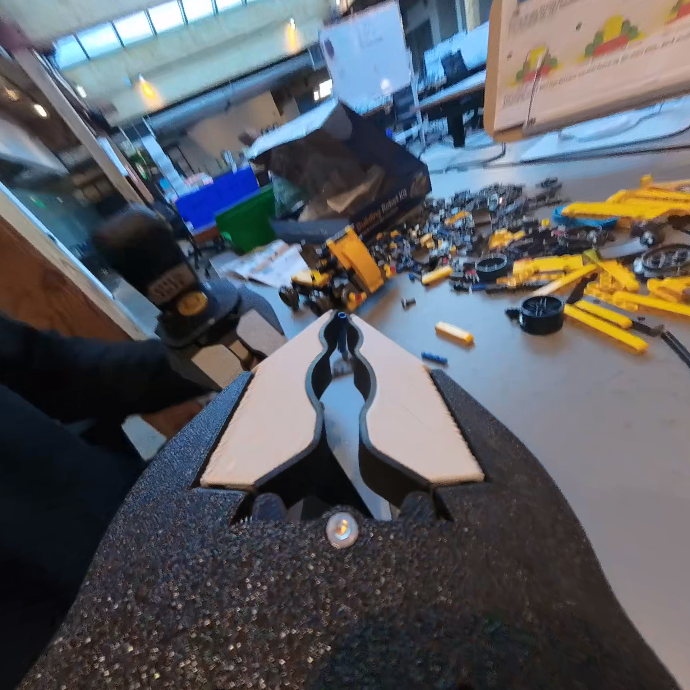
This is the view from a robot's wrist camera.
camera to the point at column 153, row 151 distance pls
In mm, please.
3750mm
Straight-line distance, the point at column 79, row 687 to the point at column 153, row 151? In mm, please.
5124mm
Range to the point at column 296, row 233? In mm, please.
659mm
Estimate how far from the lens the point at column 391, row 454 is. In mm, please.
69mm
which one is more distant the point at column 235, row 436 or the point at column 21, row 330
the point at column 21, row 330
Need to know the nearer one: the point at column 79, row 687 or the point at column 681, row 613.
the point at column 79, row 687
